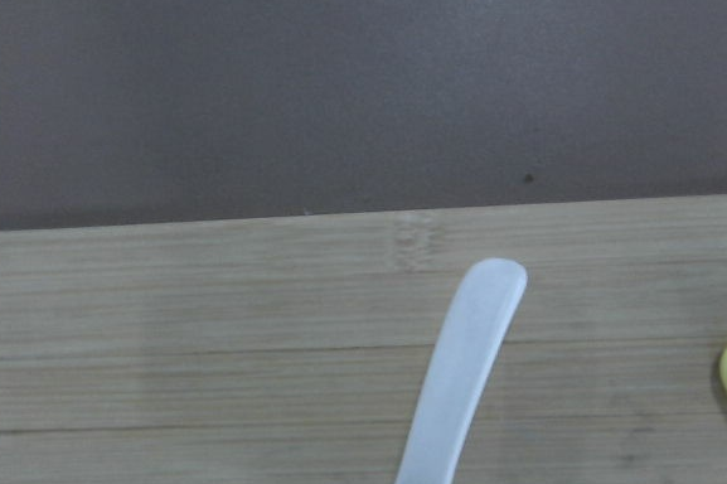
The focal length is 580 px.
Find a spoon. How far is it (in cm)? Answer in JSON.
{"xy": [492, 286], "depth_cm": 17.8}
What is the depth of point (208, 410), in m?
0.181
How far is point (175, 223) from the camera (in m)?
0.185
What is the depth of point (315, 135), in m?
0.201
